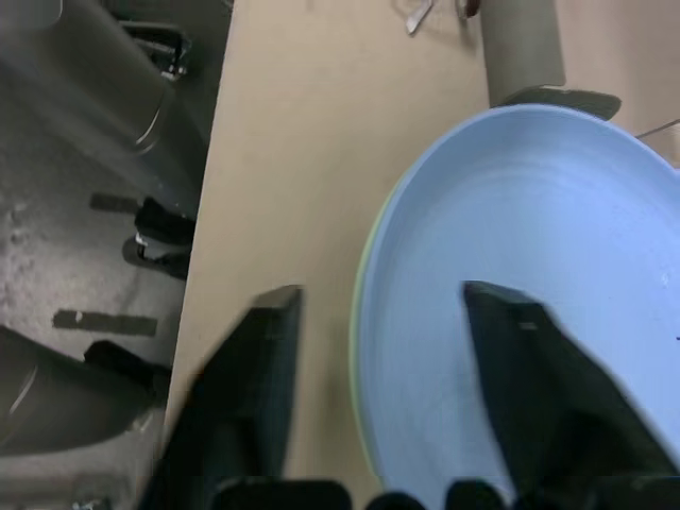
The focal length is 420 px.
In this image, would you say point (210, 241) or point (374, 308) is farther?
point (210, 241)

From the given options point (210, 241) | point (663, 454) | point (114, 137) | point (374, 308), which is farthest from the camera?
point (114, 137)

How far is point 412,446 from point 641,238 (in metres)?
0.135

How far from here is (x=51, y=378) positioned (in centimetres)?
34.1

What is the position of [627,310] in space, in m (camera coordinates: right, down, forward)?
(0.119, 0.022, 0.169)

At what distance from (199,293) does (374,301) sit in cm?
5.8

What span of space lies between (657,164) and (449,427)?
0.135 meters

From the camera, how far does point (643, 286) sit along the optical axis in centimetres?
17.2

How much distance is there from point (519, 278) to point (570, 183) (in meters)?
0.048

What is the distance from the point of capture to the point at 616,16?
217 mm

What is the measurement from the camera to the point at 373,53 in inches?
6.84

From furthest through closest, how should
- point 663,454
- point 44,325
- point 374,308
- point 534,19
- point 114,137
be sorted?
point 44,325 > point 114,137 > point 534,19 > point 374,308 > point 663,454

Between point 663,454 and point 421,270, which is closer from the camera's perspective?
point 663,454

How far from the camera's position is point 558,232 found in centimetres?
16.7

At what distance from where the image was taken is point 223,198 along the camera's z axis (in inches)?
5.63

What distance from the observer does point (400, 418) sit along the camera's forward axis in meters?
0.118

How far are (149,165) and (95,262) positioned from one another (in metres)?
0.506

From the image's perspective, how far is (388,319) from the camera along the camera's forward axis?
0.408 ft

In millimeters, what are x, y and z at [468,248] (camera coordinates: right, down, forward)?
(47, -3, 148)

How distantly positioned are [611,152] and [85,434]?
49.4 cm

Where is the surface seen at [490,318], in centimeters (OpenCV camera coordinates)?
(3.4, 1.4, 9.2)

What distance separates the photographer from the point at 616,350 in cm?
16.3
